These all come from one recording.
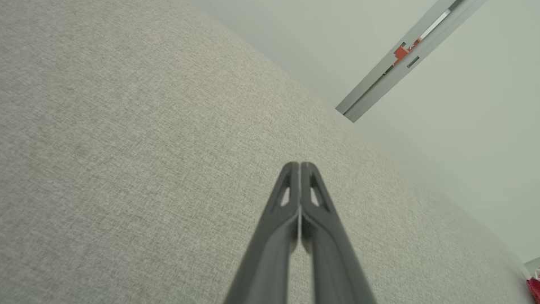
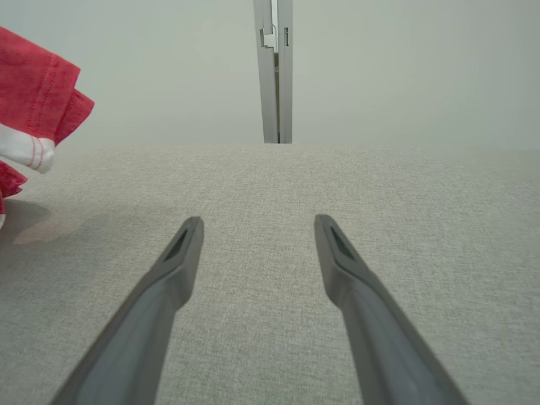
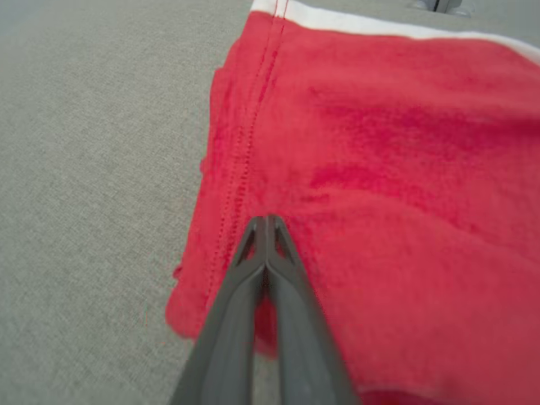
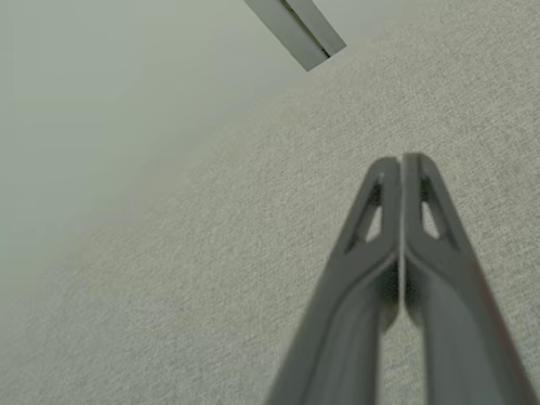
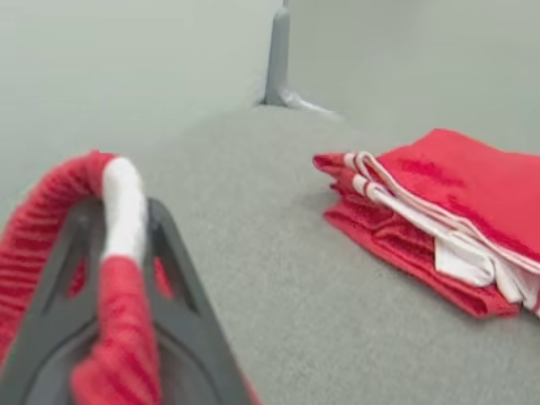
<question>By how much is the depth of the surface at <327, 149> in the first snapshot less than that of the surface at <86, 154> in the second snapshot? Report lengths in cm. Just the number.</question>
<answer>9.1</answer>
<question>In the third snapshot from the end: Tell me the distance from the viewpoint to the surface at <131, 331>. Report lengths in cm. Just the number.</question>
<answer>12.9</answer>
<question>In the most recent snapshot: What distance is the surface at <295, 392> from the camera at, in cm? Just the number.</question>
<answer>35.9</answer>
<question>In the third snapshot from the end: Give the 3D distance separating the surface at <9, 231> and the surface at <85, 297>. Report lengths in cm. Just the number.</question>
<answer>8.4</answer>
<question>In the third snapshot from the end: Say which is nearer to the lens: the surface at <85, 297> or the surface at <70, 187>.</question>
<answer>surface at <85, 297></answer>
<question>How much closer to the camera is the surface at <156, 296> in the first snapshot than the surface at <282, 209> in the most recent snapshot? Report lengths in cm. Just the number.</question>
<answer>33.2</answer>
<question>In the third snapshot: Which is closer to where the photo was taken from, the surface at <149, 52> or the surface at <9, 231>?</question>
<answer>surface at <9, 231></answer>
